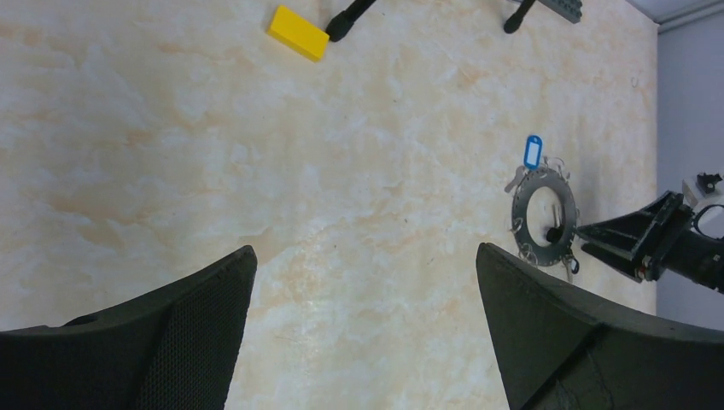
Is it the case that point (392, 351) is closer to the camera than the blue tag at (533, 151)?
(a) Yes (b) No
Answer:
a
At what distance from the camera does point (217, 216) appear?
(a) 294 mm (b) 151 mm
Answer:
a
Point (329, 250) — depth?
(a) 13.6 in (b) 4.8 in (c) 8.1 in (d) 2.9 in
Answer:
a
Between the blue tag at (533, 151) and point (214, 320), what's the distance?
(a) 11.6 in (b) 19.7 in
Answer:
b
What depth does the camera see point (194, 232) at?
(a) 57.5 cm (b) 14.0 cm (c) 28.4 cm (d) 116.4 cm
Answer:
c
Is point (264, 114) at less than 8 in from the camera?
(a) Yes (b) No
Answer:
b
